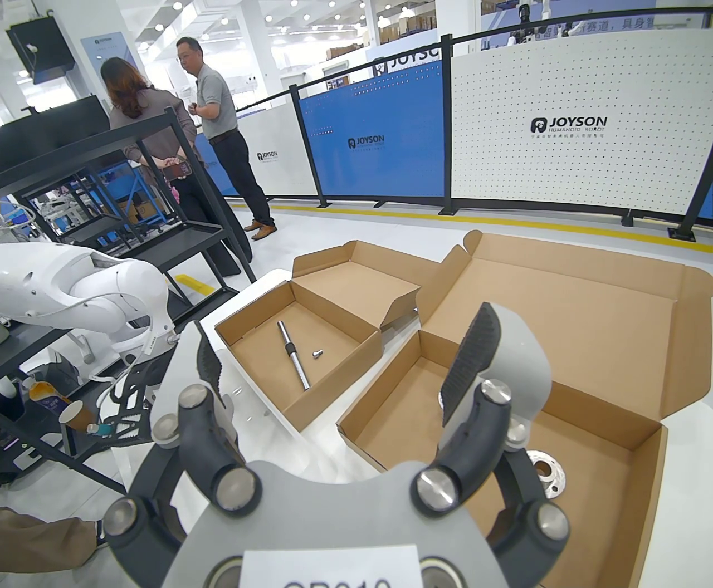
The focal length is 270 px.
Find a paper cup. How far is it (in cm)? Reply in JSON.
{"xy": [78, 417], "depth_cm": 66.2}
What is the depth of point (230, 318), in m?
0.606
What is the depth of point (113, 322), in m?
0.346
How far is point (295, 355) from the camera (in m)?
0.533
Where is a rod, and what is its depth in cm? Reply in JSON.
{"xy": [291, 349], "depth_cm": 54.3}
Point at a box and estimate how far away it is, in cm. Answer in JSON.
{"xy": [315, 323], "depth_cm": 60.3}
